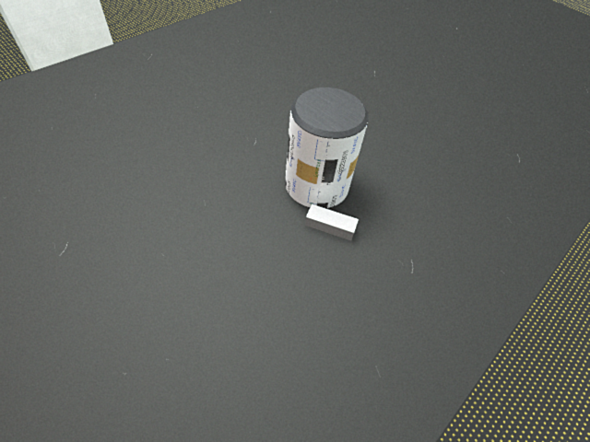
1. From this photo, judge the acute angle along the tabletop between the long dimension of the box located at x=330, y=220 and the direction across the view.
around 20 deg
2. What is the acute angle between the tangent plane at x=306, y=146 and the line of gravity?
around 0 deg
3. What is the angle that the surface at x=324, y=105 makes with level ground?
around 0 deg
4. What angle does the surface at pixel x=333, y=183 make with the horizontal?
around 90 deg
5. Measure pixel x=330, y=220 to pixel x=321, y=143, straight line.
around 3.5 inches
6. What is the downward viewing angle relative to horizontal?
around 53 deg
